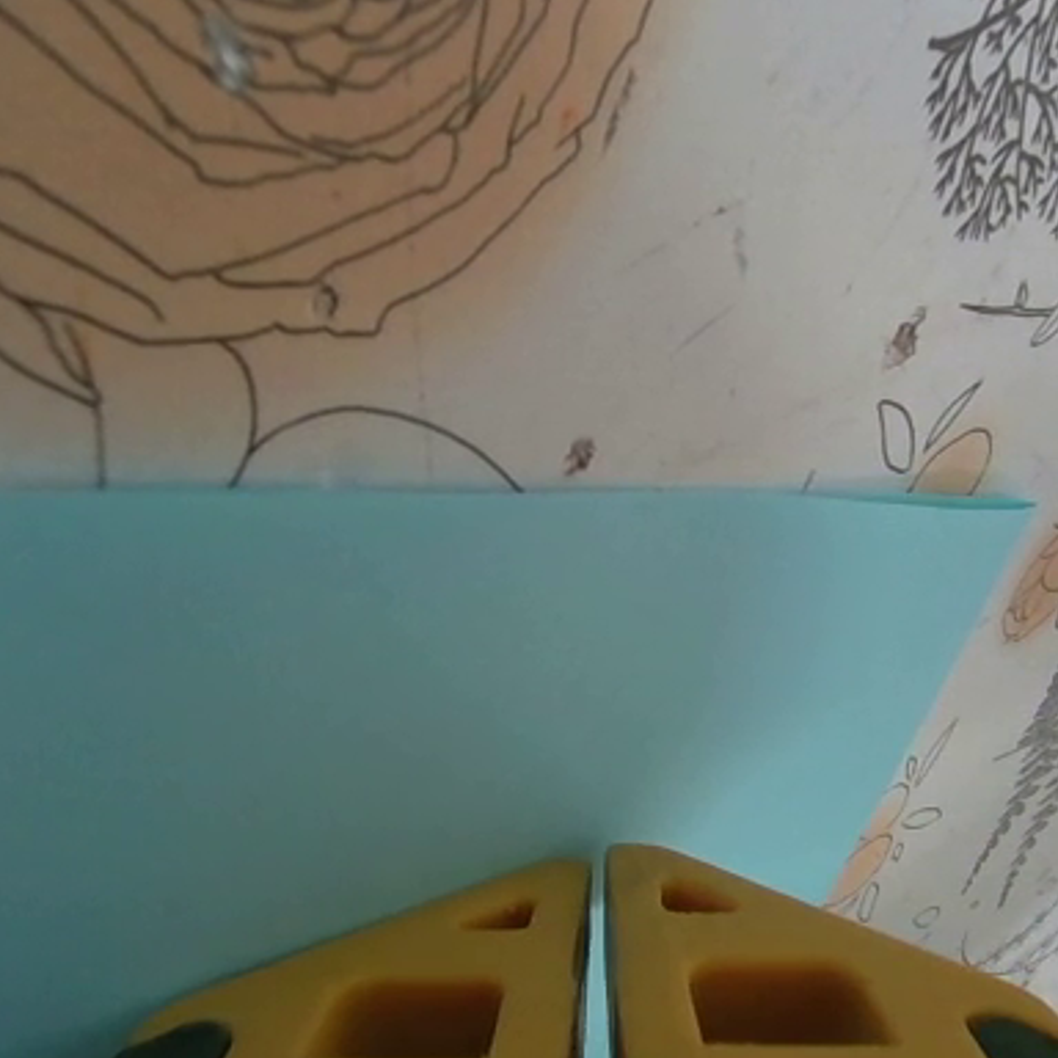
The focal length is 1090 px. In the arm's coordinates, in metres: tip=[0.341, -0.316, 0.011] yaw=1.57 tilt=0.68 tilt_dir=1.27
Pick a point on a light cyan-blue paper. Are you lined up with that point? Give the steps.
Light cyan-blue paper: at (257, 720)
Spot straight below the gripper: (583, 891)
Offset right in the picture ≈ -0.023 m
Offset up in the picture ≈ 0.038 m
Picture right, in the arm's axes = (cos(yaw), sin(yaw)) = (cos(1.57), sin(1.57)) = (0.001, 1.000)
Picture up, in the arm's axes = (-sin(yaw), cos(yaw)) = (-1.000, 0.001)
Move = offset right × picture right + offset up × picture up = -0.023 × (0.001, 1.000) + 0.038 × (-1.000, 0.001) = (-0.038, -0.023) m
New position = tip + move = (0.341, -0.316) + (-0.038, -0.023) = (0.303, -0.339) m
Distance to move = √((-0.038)² + (-0.023)²) = 0.044 m
Lined up (within 0.02 m)? 0.044 ≥ 0.02, so no
